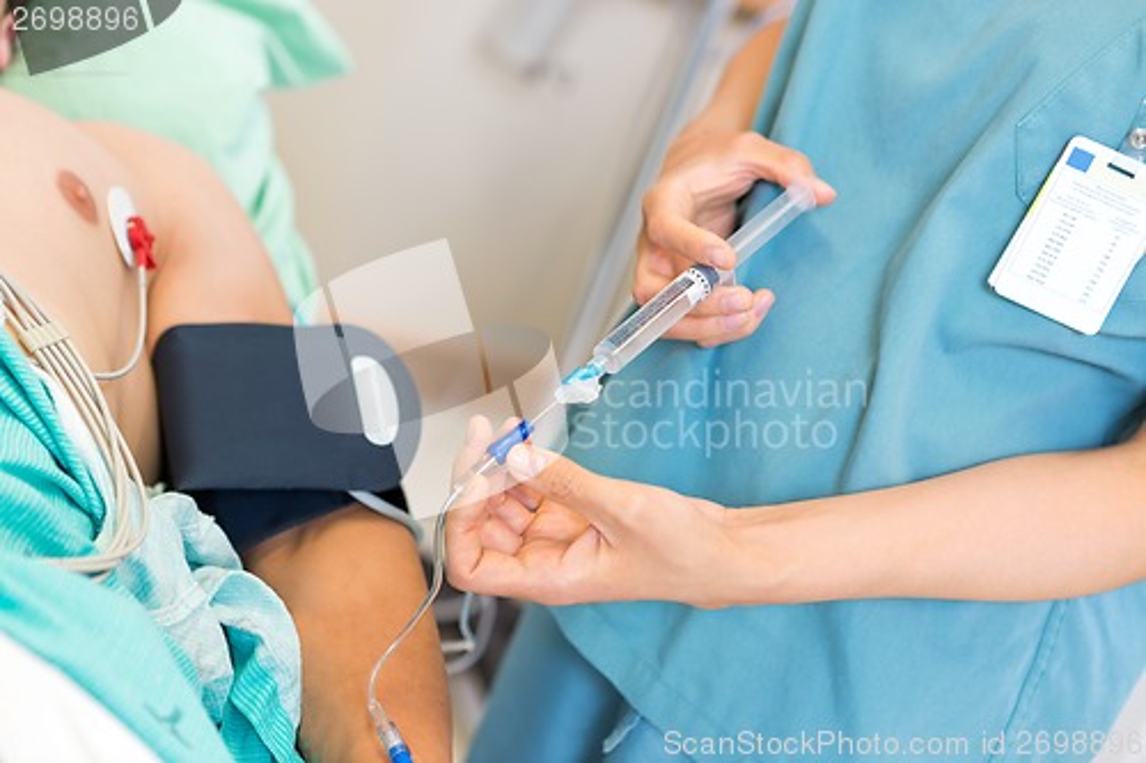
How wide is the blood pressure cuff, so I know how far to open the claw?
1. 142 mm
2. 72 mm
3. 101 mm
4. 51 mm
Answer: 1
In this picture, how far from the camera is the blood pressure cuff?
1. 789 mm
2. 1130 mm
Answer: 2
